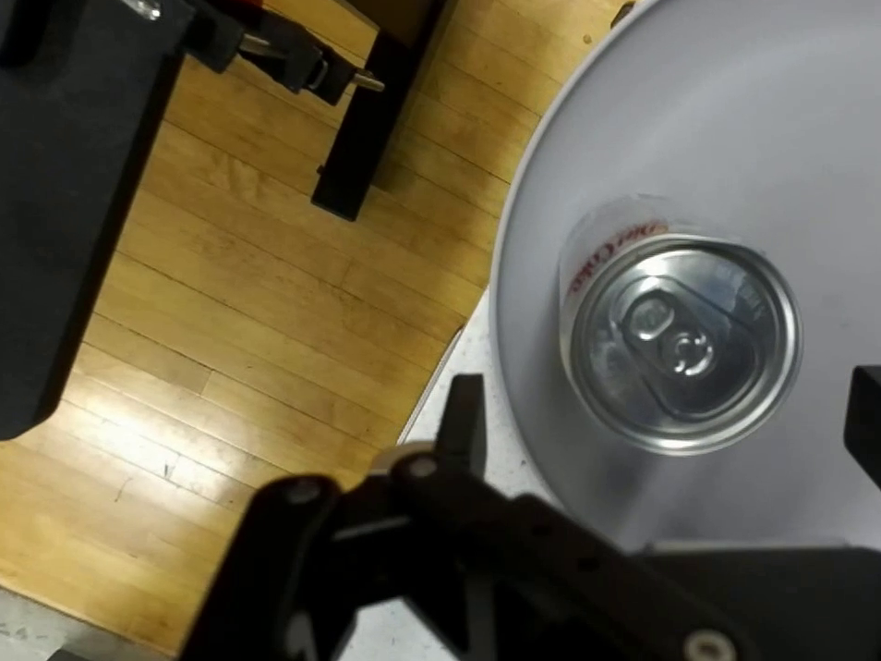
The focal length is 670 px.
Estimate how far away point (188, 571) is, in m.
1.276
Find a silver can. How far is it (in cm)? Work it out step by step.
Pixel: (680, 326)
Edge pixels: (613, 429), (723, 237)
Span in the image = √((723 − 613)² + (429 − 237)²) = 221 px
Real span ≈ 5.1 cm
Depth = focal length × real span / span in the image = 670 × 5.1 / 221 = 15.5 cm
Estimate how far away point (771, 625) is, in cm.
8.0
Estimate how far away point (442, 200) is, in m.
1.100
